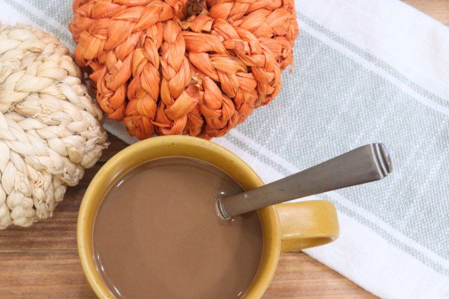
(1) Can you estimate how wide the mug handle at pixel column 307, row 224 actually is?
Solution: Somewhere near 0.9 inches.
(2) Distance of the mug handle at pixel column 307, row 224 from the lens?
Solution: The camera is 14.2 inches from the mug handle at pixel column 307, row 224.
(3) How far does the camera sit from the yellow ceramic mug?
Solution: The depth is 14.1 inches.
